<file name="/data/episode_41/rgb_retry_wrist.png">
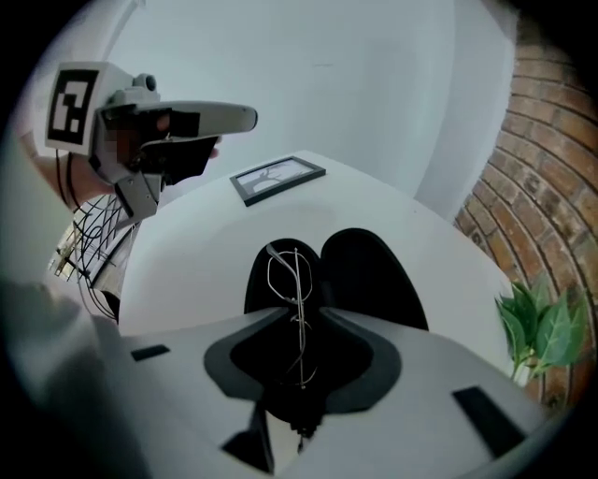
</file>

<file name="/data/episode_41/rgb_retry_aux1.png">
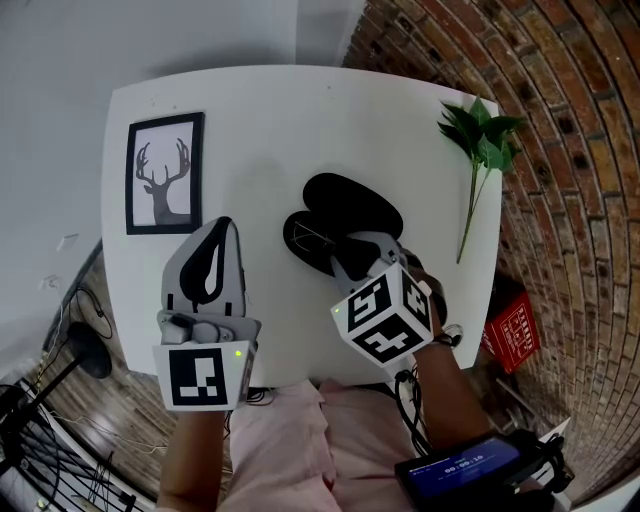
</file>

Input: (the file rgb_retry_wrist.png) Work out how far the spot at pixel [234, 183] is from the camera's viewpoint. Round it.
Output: around 31 cm
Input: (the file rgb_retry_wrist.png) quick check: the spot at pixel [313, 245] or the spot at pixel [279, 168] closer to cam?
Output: the spot at pixel [313, 245]
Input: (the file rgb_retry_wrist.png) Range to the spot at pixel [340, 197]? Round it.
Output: around 26 cm
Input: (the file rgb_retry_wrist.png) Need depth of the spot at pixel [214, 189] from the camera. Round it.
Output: around 33 cm
